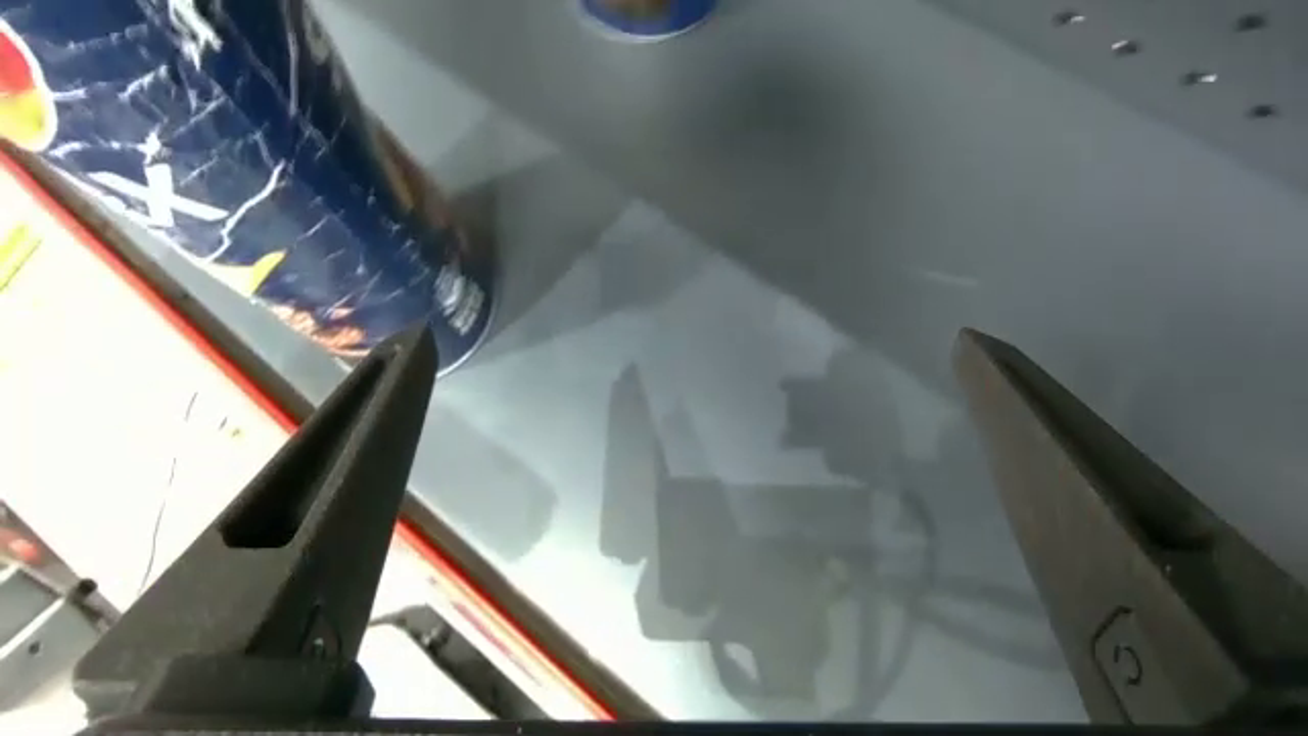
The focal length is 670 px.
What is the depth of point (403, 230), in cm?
18.4
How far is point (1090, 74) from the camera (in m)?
0.279
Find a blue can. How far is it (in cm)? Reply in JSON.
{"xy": [178, 99], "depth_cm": 11.5}
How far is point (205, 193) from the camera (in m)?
0.134
